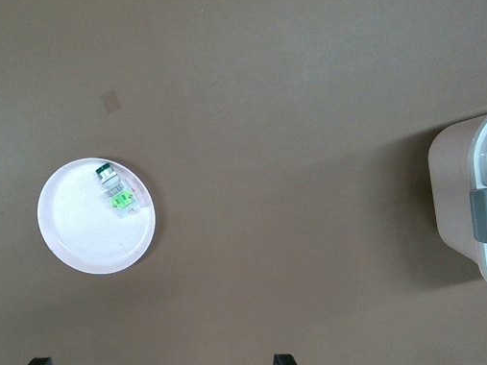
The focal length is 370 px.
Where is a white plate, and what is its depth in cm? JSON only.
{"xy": [95, 240], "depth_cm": 60.5}
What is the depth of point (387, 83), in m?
0.540
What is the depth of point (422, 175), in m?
0.568
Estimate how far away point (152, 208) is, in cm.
58.1
